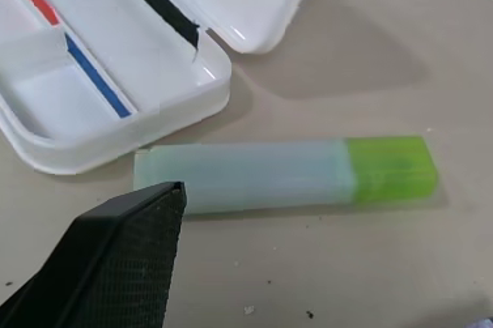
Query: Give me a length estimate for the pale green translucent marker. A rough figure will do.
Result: about 0.11m
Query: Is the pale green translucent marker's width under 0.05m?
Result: yes
